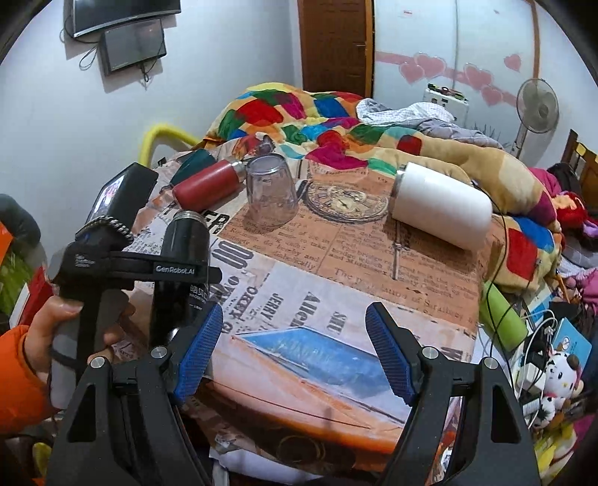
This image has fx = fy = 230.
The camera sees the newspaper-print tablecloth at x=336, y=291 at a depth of 25 centimetres.
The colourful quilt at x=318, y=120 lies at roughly 83 centimetres from the camera.
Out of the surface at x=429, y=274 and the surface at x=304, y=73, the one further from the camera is the surface at x=304, y=73.
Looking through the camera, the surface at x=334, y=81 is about 214 centimetres away.
